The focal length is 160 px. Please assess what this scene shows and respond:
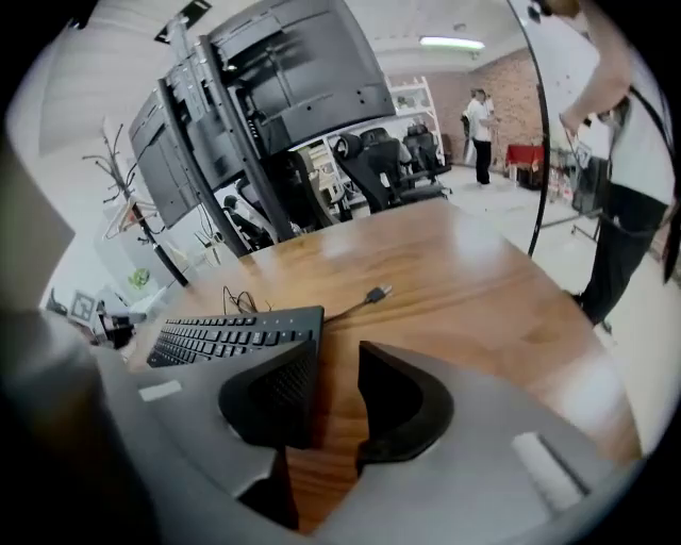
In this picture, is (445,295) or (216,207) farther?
(216,207)

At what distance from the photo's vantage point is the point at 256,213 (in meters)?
1.029

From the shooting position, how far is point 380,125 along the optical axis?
2.088m

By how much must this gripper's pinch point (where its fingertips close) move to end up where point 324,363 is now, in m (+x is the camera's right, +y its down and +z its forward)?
(-0.009, 0.039, 0.036)

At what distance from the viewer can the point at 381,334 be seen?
14.8cm

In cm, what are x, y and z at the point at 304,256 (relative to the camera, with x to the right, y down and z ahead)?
(-7.8, -2.7, 34.3)

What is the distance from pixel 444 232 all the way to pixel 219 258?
7.119 ft

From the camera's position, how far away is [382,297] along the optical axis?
185mm

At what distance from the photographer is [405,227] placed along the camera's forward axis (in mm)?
298

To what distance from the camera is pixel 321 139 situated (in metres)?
2.419

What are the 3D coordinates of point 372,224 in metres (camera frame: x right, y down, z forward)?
(0.074, -0.103, 0.359)

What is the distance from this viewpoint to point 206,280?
0.483 meters

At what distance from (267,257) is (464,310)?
1.451 ft

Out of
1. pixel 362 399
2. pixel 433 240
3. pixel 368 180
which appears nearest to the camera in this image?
pixel 362 399

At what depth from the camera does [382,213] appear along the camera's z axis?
0.393 meters

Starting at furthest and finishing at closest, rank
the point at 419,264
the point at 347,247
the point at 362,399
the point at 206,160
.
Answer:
1. the point at 206,160
2. the point at 347,247
3. the point at 419,264
4. the point at 362,399

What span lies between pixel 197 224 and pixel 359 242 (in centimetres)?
196.2

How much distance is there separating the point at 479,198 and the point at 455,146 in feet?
7.245

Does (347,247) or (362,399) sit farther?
(347,247)

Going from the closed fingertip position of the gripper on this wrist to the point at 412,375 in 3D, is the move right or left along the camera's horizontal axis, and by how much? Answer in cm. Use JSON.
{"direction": "right", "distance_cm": 3.6}

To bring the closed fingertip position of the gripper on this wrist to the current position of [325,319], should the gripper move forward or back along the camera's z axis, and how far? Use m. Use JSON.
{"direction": "forward", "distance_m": 0.080}

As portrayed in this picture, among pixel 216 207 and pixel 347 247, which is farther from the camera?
pixel 216 207

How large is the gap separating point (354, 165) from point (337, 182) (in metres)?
1.924

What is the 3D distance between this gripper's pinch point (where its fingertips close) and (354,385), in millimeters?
51

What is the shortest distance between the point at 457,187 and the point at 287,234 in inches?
122.80

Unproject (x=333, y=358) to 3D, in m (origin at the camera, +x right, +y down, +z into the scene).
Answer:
(-0.007, 0.088, 0.144)

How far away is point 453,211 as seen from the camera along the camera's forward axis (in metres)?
0.289
